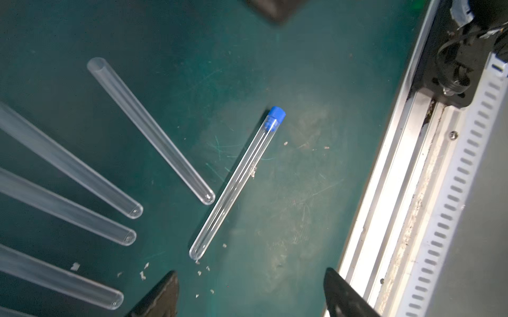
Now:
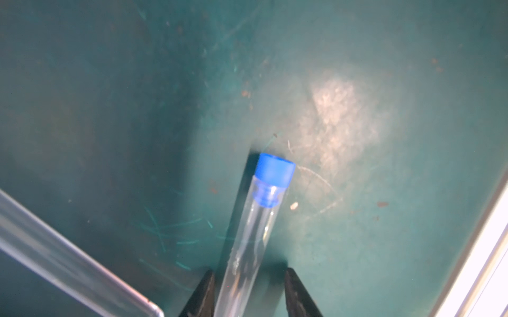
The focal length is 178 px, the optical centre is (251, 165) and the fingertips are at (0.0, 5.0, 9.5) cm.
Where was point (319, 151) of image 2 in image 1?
[297, 118]
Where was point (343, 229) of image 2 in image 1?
[308, 158]
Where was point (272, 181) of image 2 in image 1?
[275, 116]
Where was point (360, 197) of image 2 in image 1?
[316, 143]
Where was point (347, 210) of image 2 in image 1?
[310, 149]
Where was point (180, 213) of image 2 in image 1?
[231, 140]
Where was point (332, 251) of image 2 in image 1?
[303, 170]
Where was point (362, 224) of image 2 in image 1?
[317, 157]
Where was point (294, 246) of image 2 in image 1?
[284, 164]
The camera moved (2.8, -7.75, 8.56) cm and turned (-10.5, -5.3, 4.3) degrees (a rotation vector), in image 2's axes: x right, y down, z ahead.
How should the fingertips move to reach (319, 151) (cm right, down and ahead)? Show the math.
Same point in image 1: (297, 118)
Lens distortion: small
With the camera's turn undone = (297, 118) rotated by (10.5, 5.3, -4.3) degrees = (314, 74)
Disparity in y = 74 - 151 = -77 px
Pixels from centre = 74 - 165 = -91 px
Depth = (focal length * move down - pixels from centre * move ahead) / disparity = (178 * (-7.75) - (-91) * 8.56) / (-77) = (-1379.5 - (-778.96)) / (-77) = -600.54 / (-77) = 7.8 cm
Right of the camera = (x - centre x) * depth / focal length = (319 - 251) * 7.8 / 178 = 3.0 cm
Down from the camera = (y - centre y) * depth / focal length = (151 - 165) * 7.8 / 178 = -0.6 cm
From the fingertips = (right, down, depth) - fingertips = (3.0, -0.6, 7.8) - (0.0, 5.0, 9.5) = (3.0, -5.6, -1.7) cm
Is that point where the fingertips would close? no
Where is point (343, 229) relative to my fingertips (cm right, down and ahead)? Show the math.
Same point in image 1: (308, 158)
Lens distortion: small
With the camera's turn undone = (308, 158) rotated by (10.5, 5.3, -4.3) degrees = (327, 119)
Disparity in y = 119 - 229 = -110 px
Pixels from centre = 119 - 165 = -46 px
Depth = (focal length * move down - pixels from centre * move ahead) / disparity = (178 * (-7.75) - (-46) * 8.56) / (-110) = (-1379.5 - (-393.76)) / (-110) = -985.74 / (-110) = 9.0 cm
Right of the camera: about 4.6 cm
Down from the camera: about 3.0 cm
From the fingertips = (right, down, depth) - fingertips = (4.6, 3.0, 9.0) - (0.0, 5.0, 9.5) = (4.6, -2.0, -0.5) cm
Is that point where the fingertips would close? no
